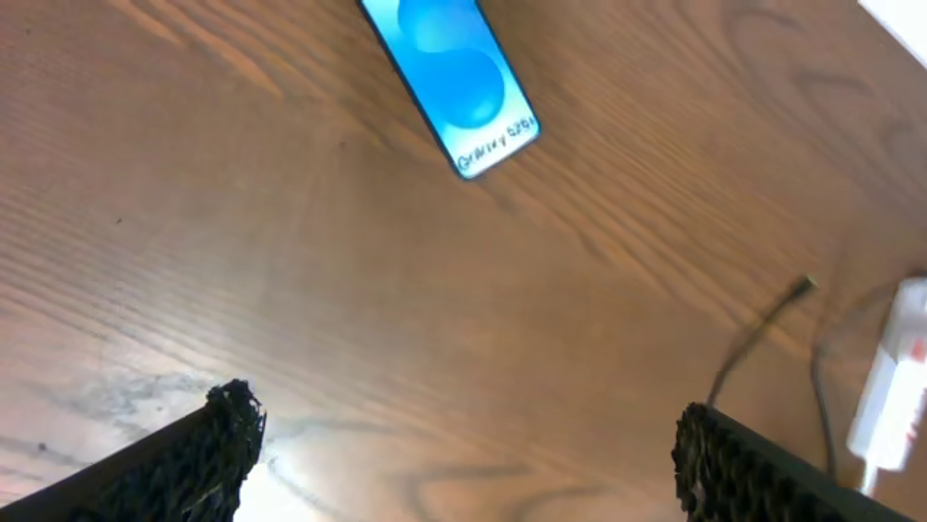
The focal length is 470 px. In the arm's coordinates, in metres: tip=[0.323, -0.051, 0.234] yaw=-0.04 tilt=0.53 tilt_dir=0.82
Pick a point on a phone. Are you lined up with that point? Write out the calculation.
Phone: pixel (439, 42)
Going straight down, the gripper lands at: (336, 288)
Offset right in the picture: about 0.069 m
Offset up in the picture: about 0.172 m
Picture right, in the arm's axes = (cos(yaw), sin(yaw)) = (cos(-0.04), sin(-0.04)) = (0.999, -0.040)
Picture up, in the arm's axes = (-sin(yaw), cos(yaw)) = (0.040, 0.999)
Move = offset right * picture right + offset up * picture up = 0.069 * (0.999, -0.040) + 0.172 * (0.040, 0.999) = (0.076, 0.169) m
Goal = tip + move = (0.323, -0.051) + (0.076, 0.169) = (0.399, 0.118) m
Distance to move = sqrt(0.076^2 + 0.169^2) = 0.185 m
Lined up (within 0.02 m)? 0.185 >= 0.02, so no
